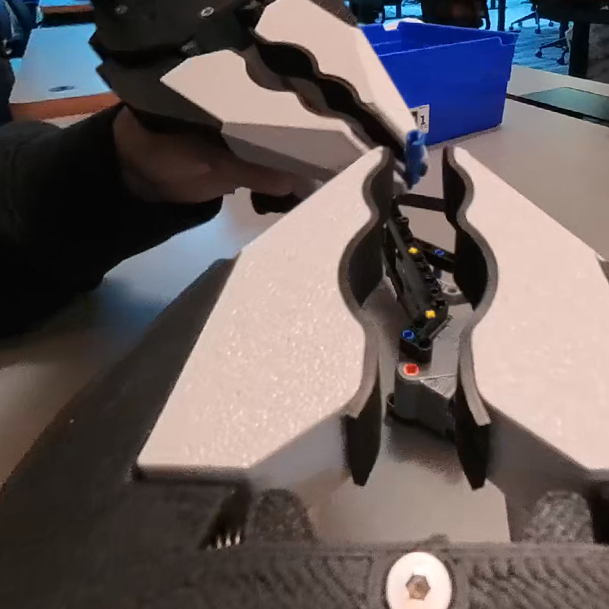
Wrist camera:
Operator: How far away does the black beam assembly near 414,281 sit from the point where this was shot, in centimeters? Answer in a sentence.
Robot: The black beam assembly near 414,281 sits 26.8 centimeters from the camera.
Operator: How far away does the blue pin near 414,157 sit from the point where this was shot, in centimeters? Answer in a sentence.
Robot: The blue pin near 414,157 sits 15.8 centimeters from the camera.
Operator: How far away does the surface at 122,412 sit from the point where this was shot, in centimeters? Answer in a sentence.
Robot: The surface at 122,412 sits 7.9 centimeters from the camera.
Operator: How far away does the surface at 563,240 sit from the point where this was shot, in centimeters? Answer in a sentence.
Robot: The surface at 563,240 sits 9.1 centimeters from the camera.
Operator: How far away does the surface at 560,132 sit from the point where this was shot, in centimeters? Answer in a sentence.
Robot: The surface at 560,132 sits 54.9 centimeters from the camera.
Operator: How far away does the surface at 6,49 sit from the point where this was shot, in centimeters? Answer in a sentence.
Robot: The surface at 6,49 sits 398.3 centimeters from the camera.
